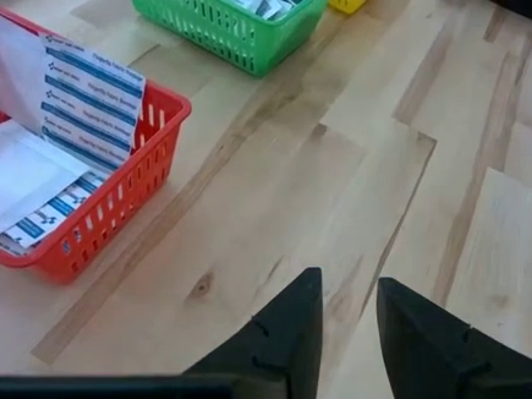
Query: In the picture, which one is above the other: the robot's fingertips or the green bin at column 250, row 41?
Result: the green bin at column 250, row 41
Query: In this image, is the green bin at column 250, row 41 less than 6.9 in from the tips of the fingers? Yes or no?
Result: no
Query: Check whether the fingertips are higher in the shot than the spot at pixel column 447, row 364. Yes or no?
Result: yes
